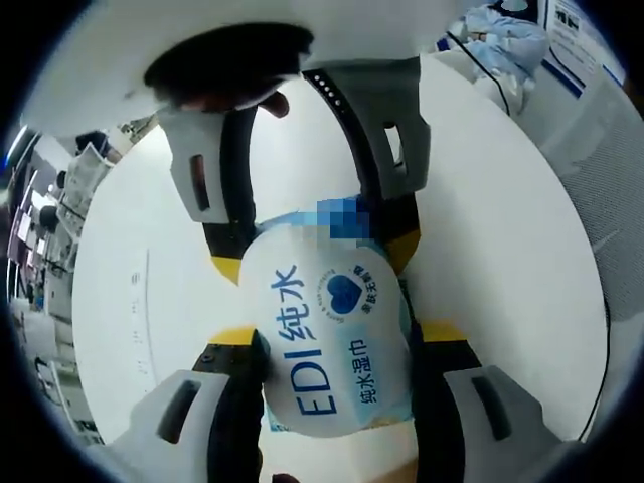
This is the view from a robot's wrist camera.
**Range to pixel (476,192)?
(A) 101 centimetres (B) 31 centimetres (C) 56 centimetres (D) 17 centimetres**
(D) 17 centimetres

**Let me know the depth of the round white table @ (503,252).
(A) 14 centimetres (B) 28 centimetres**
(A) 14 centimetres

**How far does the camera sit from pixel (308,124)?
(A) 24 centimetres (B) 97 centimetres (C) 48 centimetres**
(A) 24 centimetres

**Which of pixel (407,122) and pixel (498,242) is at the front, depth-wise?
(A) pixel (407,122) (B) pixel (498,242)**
(A) pixel (407,122)

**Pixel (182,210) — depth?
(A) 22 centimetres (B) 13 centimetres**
(A) 22 centimetres

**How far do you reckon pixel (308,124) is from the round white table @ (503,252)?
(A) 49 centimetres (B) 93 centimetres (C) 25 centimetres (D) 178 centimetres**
(C) 25 centimetres

